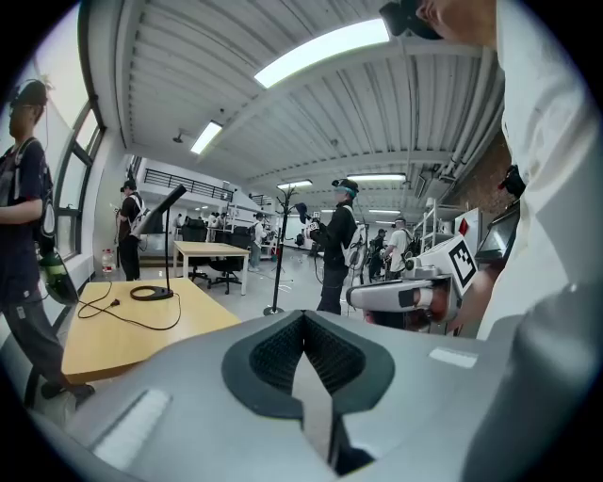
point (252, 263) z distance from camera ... 3985 millimeters
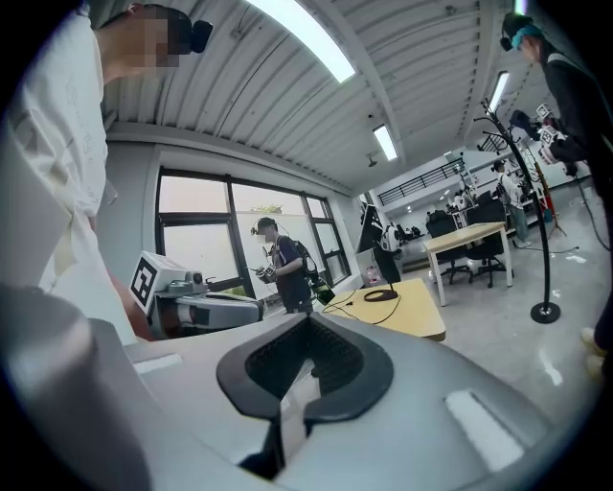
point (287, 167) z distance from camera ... 2468 millimeters
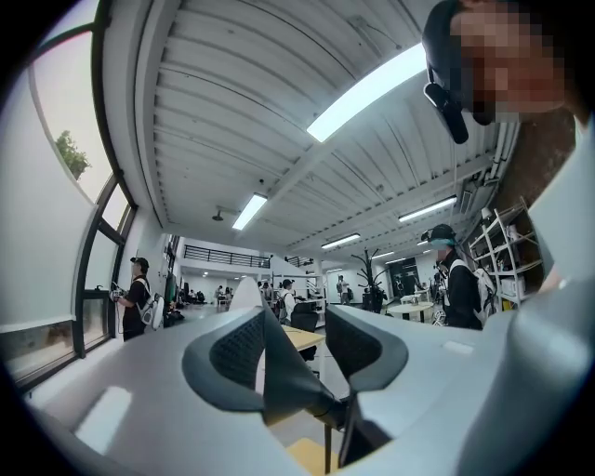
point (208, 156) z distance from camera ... 1488 millimeters
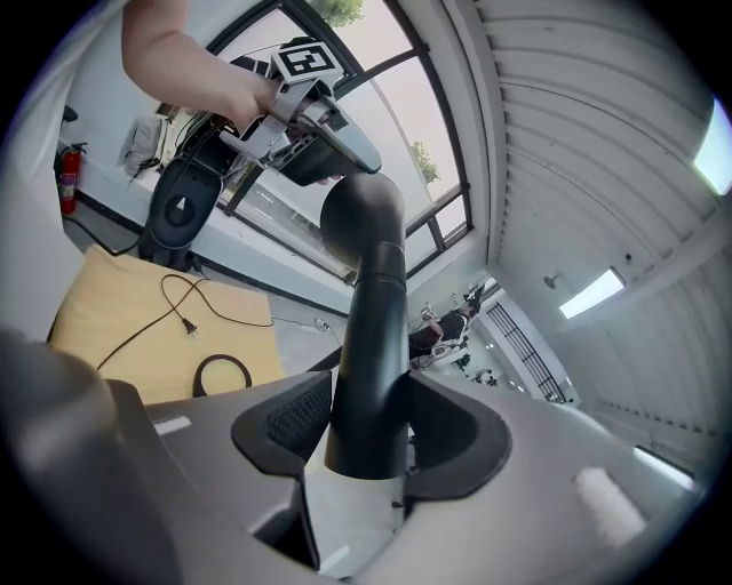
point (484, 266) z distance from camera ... 3500 millimeters
